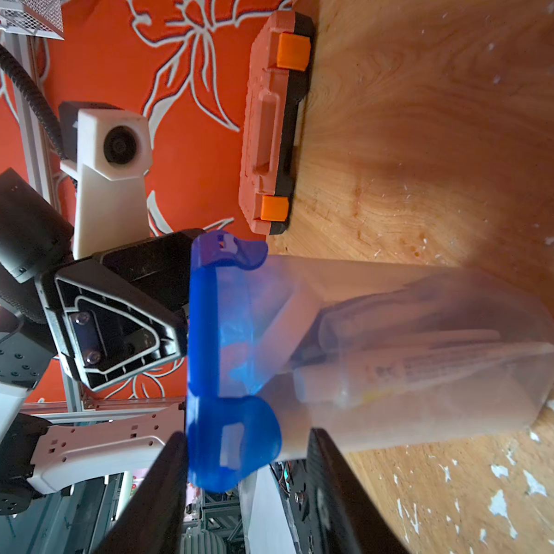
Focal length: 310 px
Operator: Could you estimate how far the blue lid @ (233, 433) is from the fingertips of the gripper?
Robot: 0.4 inches
